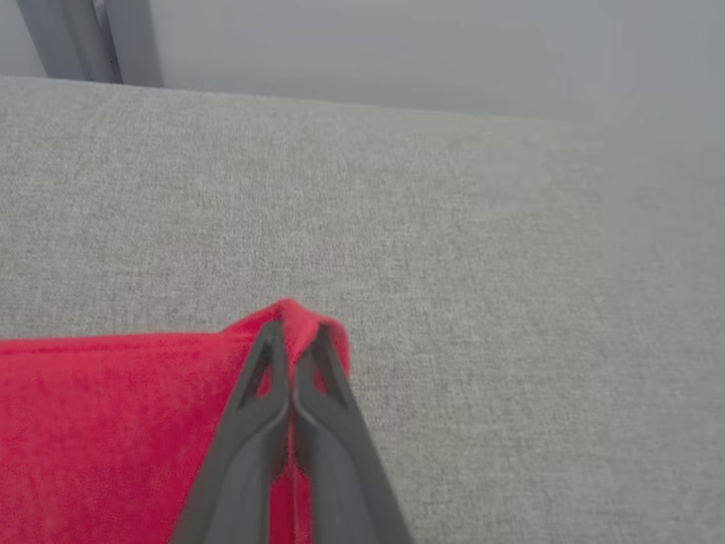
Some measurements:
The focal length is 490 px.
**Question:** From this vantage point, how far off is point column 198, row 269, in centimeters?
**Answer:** 16

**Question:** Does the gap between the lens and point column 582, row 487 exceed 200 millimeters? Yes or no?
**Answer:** No

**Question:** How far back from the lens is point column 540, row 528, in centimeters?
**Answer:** 14

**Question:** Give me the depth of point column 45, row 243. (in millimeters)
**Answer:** 147

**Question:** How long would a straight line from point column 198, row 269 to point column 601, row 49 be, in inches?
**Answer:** 20

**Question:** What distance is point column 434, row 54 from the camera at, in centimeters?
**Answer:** 51

